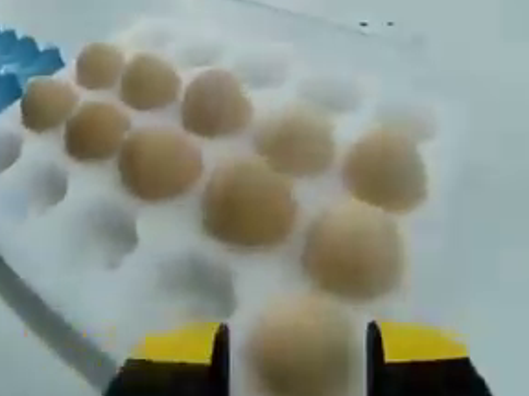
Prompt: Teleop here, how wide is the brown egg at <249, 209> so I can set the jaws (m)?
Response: It measures about 0.041 meters.

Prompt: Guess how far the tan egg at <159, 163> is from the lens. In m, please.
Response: Roughly 0.182 meters.

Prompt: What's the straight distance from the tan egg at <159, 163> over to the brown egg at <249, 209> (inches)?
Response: ~2.1 inches

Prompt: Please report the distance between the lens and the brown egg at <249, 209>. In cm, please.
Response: About 16.4 centimeters from the camera.

